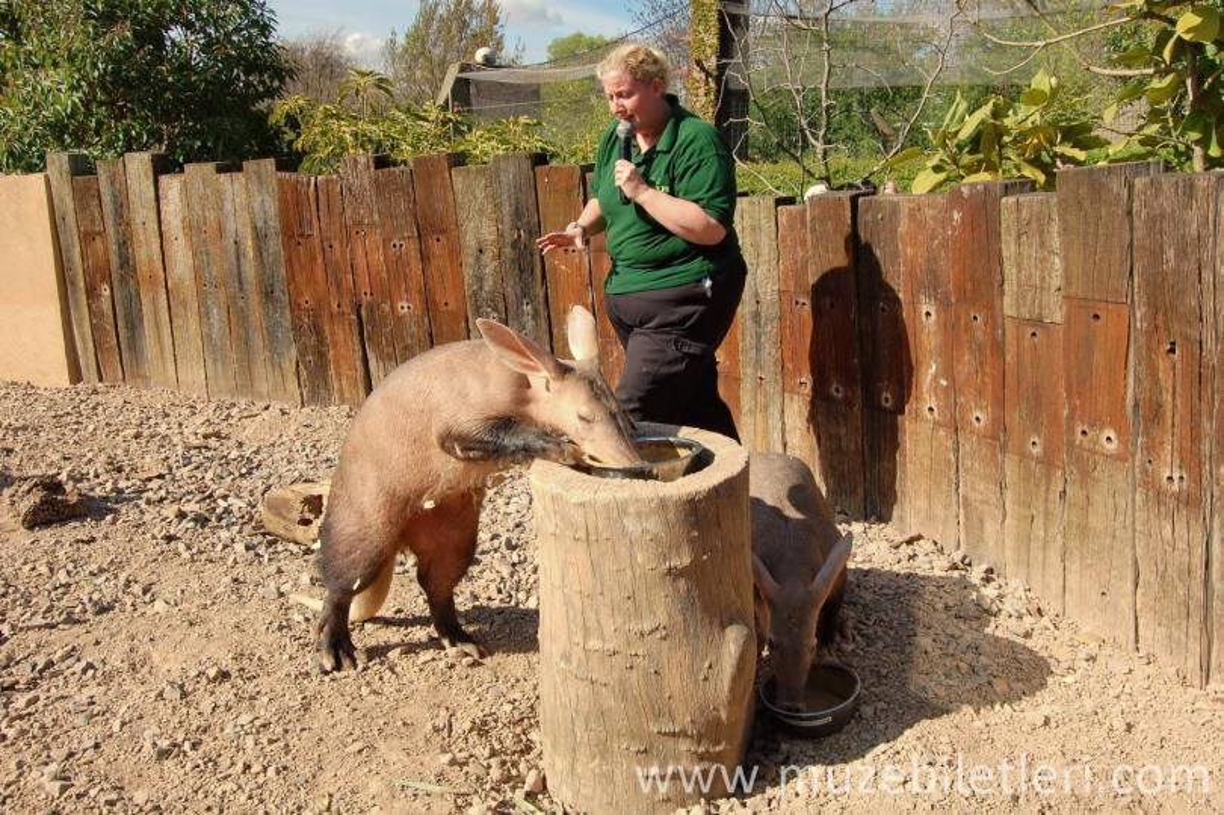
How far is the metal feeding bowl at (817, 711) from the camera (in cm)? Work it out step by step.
Edge pixels: (759, 696), (859, 696)
Real size ≈ 37.9 cm
Apparent size = 859 - 759 = 100 px
Focal length ≈ 1120 px
Depth = focal length × real size / apparent size = 1120 × 37.9 / 100 = 424.5 cm
